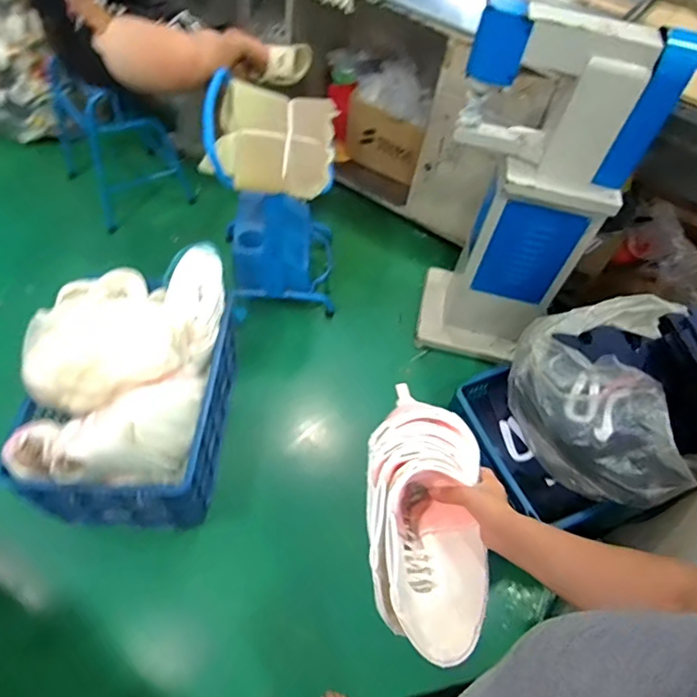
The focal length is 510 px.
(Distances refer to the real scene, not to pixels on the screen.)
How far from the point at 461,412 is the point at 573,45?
83.4 cm

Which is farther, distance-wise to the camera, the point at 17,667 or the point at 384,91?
the point at 384,91

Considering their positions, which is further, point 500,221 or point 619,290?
point 619,290

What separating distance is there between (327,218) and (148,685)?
1.630m

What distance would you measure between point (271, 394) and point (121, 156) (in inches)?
45.83

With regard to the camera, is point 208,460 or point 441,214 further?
point 441,214

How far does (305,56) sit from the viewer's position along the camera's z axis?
67.02 inches

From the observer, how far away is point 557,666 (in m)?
0.276

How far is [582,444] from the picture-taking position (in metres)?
1.096

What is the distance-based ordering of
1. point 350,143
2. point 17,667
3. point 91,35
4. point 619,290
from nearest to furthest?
point 17,667
point 91,35
point 619,290
point 350,143

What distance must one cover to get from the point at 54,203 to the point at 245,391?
1.276m

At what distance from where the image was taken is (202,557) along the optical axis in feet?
4.092

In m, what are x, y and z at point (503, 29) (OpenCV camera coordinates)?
(0.323, -0.664, 1.060)

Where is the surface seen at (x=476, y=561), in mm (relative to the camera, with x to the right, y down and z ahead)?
(155, 259, 619)

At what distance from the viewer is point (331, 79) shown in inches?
78.29

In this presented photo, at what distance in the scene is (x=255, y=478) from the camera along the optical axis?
1.368m

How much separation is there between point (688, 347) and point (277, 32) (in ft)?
5.219

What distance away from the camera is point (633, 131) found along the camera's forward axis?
113.1 centimetres

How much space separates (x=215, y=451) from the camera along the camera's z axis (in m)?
1.348

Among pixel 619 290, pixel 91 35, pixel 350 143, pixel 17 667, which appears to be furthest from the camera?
pixel 350 143

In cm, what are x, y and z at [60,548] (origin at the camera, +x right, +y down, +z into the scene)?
(-71.3, 49.6, 126.0)

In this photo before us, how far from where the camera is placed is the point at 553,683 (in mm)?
269

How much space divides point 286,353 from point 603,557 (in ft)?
4.086
